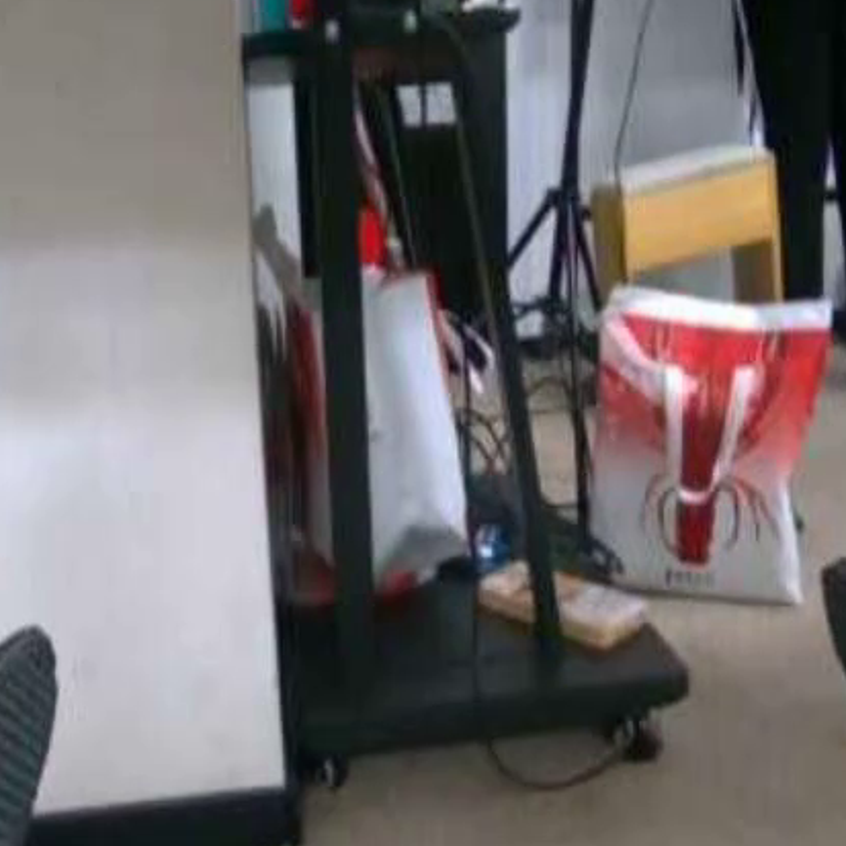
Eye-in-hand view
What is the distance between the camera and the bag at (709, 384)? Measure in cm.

130.3 cm

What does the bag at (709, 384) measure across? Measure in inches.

10.1 in

